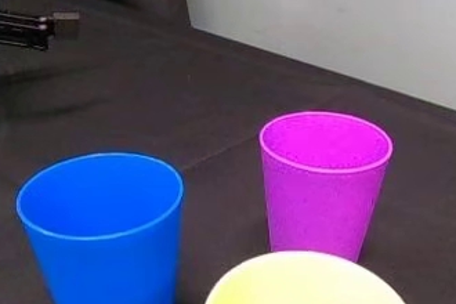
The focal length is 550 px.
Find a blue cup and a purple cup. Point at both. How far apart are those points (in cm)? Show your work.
Blue cup: pixel (100, 214), depth: about 25.0 cm
Purple cup: pixel (311, 173), depth: about 23.8 cm
Difference across the image: about 9.8 cm
Depth difference = 25.0 - 23.8 = 1.2 cm
Total distance = sqrt(difference across the image^2 + depth difference^2) = sqrt(9.8^2 + 1.2^2) = 9.9 cm
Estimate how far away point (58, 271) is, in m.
0.201
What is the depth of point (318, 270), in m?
0.176
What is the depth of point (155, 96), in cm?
51.0
